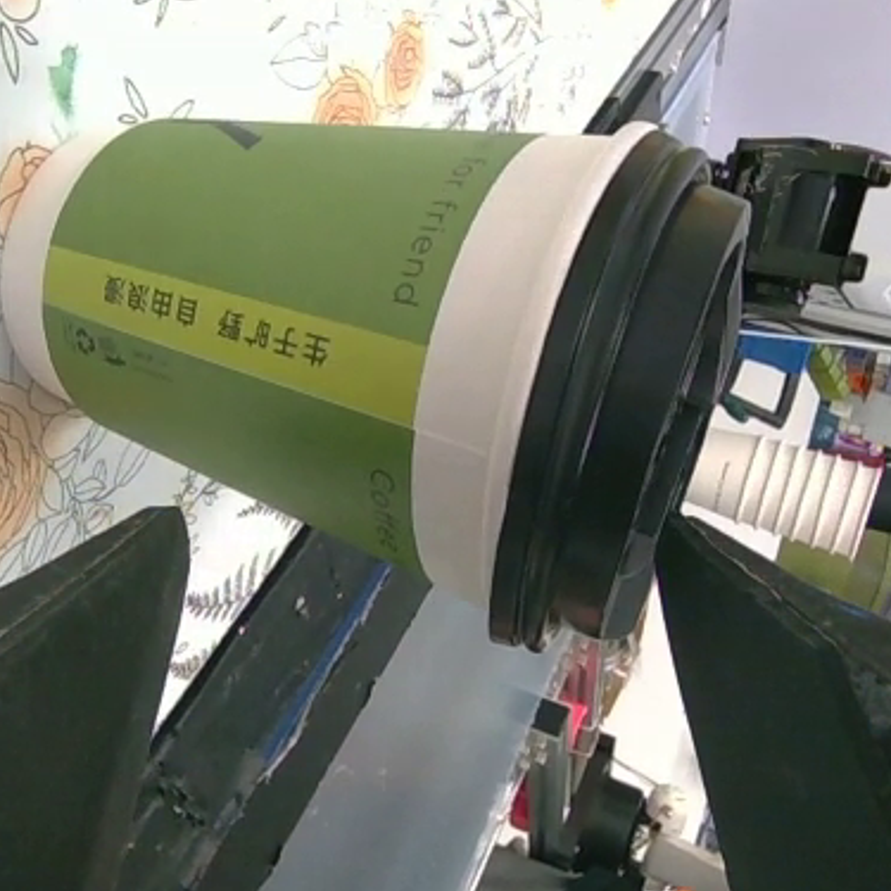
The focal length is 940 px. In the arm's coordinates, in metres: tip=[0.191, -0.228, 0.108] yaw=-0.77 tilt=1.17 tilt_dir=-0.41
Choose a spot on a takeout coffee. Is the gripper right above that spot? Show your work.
Takeout coffee: at (331, 352)
Spot straight below the gripper: (331, 506)
Gap right in the picture ≈ -0.003 m
Gap up in the picture ≈ 0.030 m
Picture right, in the arm's axes = (cos(yaw), sin(yaw)) = (cos(-0.77), sin(-0.77)) = (0.718, -0.696)
Picture up, in the arm's axes = (-sin(yaw), cos(yaw)) = (0.696, 0.718)
Move = gap right × picture right + gap up × picture up = -0.003 × (0.718, -0.696) + 0.030 × (0.696, 0.718) = (0.019, 0.024) m
Target = tip + move = (0.191, -0.228) + (0.019, 0.024) = (0.210, -0.204) m
Length of the move = √(0.019² + 0.024²) = 0.031 m
Lined up (within 0.02 m)? 0.031 ≥ 0.02, so no
